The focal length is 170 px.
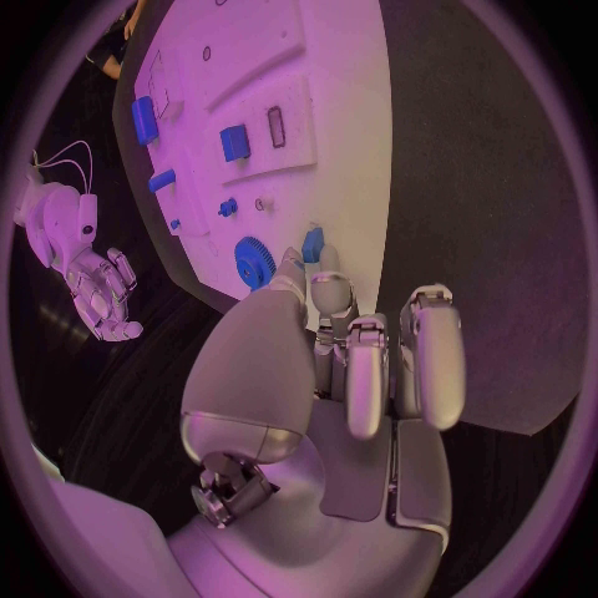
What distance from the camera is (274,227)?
6.35 inches

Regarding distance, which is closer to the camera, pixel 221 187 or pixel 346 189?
pixel 346 189

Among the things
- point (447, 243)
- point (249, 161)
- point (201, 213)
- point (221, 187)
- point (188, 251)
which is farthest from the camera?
point (188, 251)

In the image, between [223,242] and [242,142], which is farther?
[223,242]

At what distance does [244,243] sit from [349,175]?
129 millimetres

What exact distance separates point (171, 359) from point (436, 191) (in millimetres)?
948

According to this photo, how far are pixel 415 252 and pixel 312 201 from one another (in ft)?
0.29

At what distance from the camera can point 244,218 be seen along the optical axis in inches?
6.88

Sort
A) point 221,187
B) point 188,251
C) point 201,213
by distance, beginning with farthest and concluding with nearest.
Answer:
point 188,251 > point 201,213 > point 221,187

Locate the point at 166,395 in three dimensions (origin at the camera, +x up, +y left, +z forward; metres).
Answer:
(-0.322, 0.562, 0.528)

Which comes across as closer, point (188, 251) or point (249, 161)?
point (249, 161)

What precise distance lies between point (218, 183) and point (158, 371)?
2.707ft

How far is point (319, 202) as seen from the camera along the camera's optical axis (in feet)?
0.41

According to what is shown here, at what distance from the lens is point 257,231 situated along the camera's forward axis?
0.576 ft

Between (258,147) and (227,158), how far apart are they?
0.03 m

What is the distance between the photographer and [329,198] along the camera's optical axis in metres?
0.12

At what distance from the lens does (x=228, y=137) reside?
3.91 inches

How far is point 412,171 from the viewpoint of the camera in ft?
0.27

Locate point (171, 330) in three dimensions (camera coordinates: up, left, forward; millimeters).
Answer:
(-140, 722, 772)

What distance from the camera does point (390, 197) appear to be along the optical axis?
100 mm

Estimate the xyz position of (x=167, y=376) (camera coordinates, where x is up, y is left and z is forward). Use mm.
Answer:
(-278, 597, 586)

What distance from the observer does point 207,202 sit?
189mm

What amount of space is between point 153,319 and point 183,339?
1.392ft
